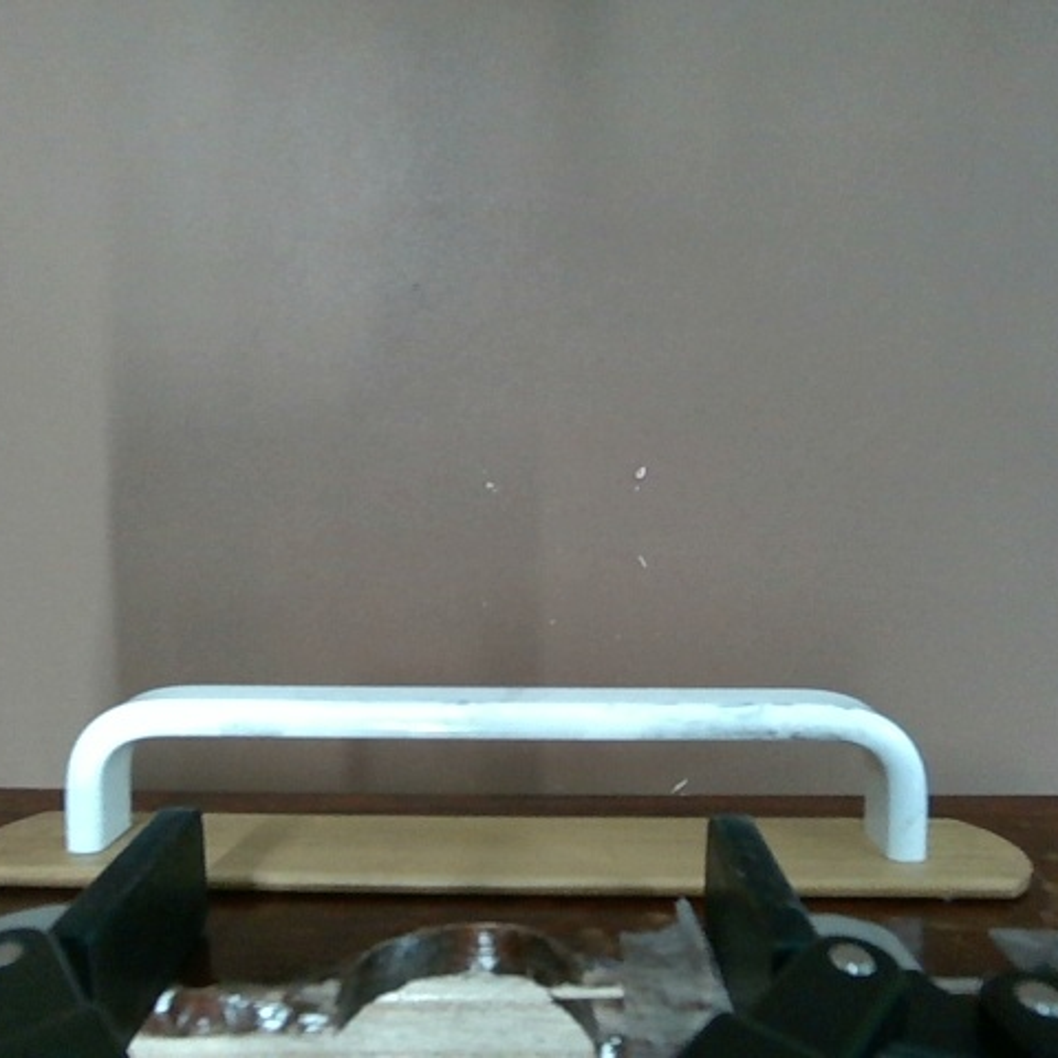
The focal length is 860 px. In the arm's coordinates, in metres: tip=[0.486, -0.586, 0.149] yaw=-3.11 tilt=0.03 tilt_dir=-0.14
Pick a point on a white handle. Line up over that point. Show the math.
White handle: at (497, 715)
Going straight down, the gripper lands at: (493, 669)
Error right in the picture ≈ 0.008 m
Error up in the picture ≈ 0.020 m, ignoring height (the point only appears below the landing spot because of the viewpoint)
Picture right, in the arm's axes = (cos(yaw), sin(yaw)) = (cos(-3.11), sin(-3.11)) = (-1.000, -0.032)
Picture up, in the arm's axes = (-sin(yaw), cos(yaw)) = (0.032, -1.000)
Move = error right × picture right + error up × picture up = 0.008 × (-1.000, -0.032) + 0.020 × (0.032, -1.000) = (-0.007, -0.020) m
Target = tip + move = (0.486, -0.586) + (-0.007, -0.020) = (0.479, -0.606) m
Length of the move = √((-0.007)² + (-0.020)²) = 0.021 m
Lined up to begin with (within 0.02 m)? 0.021 ≥ 0.02, so no
